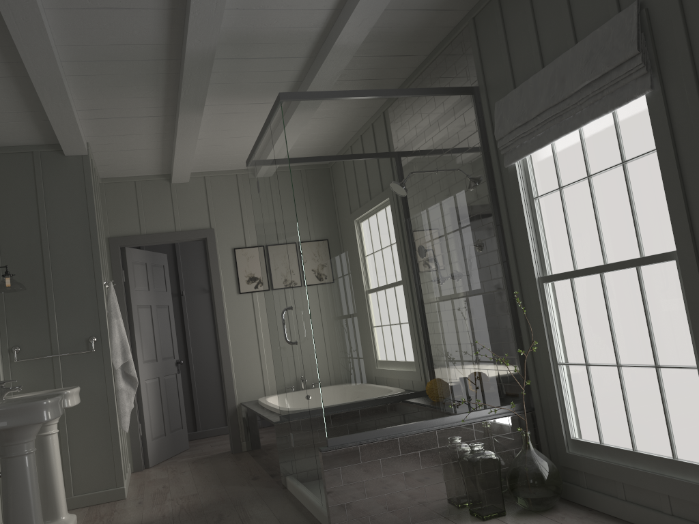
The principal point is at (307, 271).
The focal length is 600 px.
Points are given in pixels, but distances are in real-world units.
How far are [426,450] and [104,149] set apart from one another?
3.54 meters

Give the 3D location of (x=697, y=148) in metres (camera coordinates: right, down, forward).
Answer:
(1.43, -0.45, 2.21)

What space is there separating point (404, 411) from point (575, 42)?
1.99m

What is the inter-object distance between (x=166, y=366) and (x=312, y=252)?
3.50 meters

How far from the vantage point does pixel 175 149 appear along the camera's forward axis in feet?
16.3

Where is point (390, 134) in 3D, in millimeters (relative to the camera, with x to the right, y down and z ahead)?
(475, -780, 3425)

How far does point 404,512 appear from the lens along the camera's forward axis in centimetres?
312

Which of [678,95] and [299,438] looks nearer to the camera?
[678,95]

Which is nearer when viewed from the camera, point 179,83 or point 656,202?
point 656,202

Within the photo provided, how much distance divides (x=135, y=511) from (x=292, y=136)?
109 inches

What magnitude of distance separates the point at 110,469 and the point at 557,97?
3.92 metres

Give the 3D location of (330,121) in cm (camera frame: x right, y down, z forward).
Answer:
(13, -83, 334)

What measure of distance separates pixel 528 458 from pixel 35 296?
361 cm

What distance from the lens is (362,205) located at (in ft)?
10.9

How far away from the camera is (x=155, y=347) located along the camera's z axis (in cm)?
607

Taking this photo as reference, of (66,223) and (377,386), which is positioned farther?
(66,223)

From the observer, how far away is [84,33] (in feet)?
10.5

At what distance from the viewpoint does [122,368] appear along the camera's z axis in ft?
15.9

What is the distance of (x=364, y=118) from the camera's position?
11.1ft

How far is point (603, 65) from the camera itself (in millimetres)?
2526

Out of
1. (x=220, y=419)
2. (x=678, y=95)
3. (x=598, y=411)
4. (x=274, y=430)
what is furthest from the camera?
(x=220, y=419)

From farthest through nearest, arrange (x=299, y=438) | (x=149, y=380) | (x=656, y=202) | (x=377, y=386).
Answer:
(x=149, y=380) > (x=299, y=438) > (x=377, y=386) > (x=656, y=202)

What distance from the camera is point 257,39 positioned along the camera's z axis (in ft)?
11.6
